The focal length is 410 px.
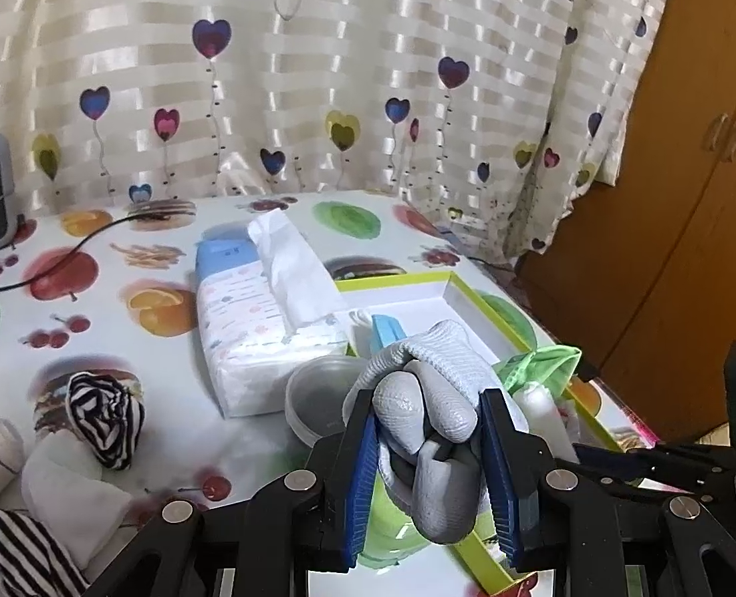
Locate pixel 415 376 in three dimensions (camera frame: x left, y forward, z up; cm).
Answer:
(-1.4, 11.9, -2.3)

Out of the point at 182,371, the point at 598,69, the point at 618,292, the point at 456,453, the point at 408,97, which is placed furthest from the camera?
the point at 618,292

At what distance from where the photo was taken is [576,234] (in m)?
1.006

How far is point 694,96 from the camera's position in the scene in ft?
2.105

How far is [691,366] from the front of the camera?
76.5cm

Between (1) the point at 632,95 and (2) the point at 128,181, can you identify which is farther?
(1) the point at 632,95

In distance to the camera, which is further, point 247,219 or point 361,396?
point 247,219

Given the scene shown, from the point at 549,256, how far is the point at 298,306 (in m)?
1.008

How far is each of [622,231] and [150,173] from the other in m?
1.033

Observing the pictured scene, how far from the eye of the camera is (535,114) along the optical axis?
0.836 m

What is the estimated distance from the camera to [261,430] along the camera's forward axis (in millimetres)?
268

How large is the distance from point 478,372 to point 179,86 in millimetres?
602

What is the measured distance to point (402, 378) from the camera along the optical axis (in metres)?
0.115

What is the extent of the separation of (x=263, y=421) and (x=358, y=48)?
588mm

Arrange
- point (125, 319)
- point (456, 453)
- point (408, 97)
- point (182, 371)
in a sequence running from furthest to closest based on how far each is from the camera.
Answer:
point (408, 97)
point (125, 319)
point (182, 371)
point (456, 453)

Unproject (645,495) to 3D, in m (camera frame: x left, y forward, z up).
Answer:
(-0.138, 0.158, -0.104)

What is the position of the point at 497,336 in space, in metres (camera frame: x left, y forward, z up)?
(-0.122, 0.375, -0.037)

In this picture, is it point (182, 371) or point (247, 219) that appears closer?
point (182, 371)

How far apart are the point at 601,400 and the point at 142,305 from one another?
17.54 inches

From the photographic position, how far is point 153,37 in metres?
0.436

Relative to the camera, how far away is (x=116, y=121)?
1.522 feet

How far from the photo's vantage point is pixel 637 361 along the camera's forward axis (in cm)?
90.2

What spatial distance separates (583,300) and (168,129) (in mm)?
1051
